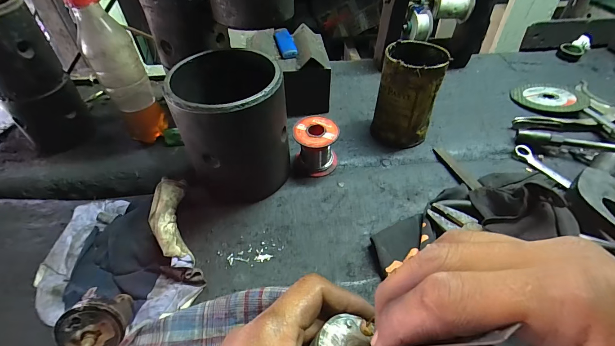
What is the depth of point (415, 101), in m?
0.356
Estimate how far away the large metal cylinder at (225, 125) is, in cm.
33.1
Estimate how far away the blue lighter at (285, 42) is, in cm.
44.7
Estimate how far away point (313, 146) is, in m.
0.343
